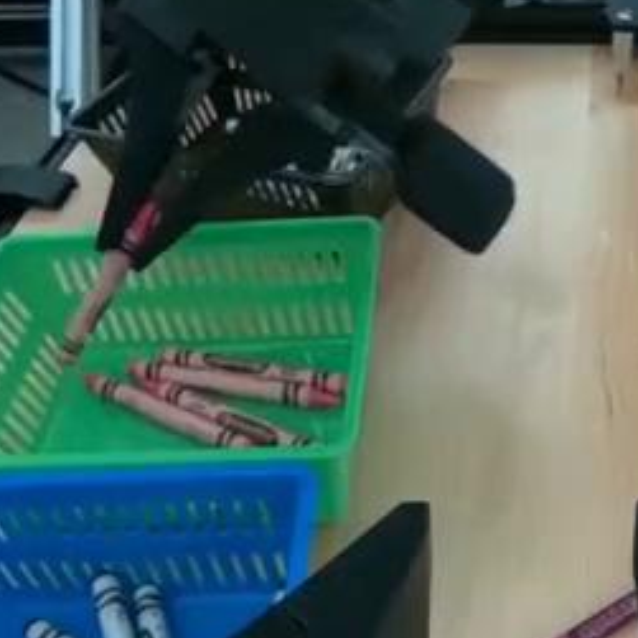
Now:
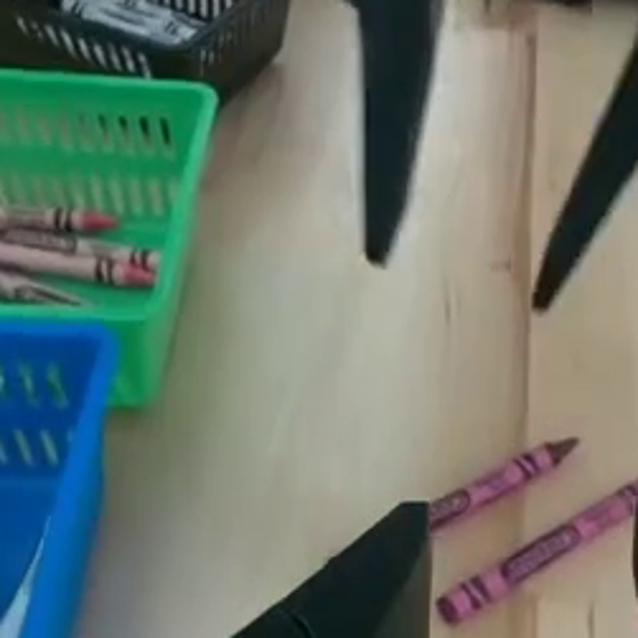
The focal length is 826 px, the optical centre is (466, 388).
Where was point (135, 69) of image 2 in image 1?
[308, 206]
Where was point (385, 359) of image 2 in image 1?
[552, 458]
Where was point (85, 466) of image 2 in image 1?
hidden
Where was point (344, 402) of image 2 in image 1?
[517, 504]
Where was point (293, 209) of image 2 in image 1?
[454, 313]
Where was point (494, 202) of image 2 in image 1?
out of view
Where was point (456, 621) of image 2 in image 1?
out of view
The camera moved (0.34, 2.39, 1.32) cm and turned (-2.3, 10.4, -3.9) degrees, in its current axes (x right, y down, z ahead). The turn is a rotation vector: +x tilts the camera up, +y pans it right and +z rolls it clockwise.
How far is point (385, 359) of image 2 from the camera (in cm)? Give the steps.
Match in image 1: (552, 458)
Lens distortion: small
Corrected for the turn = (552, 458) rotated by (2.3, -10.4, 3.9) degrees = (398, 425)
Disparity in y = 425 - 359 = 66 px
Pixels from centre = 425 - 388 = 37 px
Depth = (focal length × move down - pixels from centre × move ahead) / disparity = (826 × 2.39 - 37 × 1.32) / 66 = (1974.14 - 48.84) / 66 = 1925.3 / 66 = 29.2 cm
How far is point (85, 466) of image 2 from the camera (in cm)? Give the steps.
Match in image 1: hidden, so can't triangulate
Depth by eye ≈ 18.8 cm
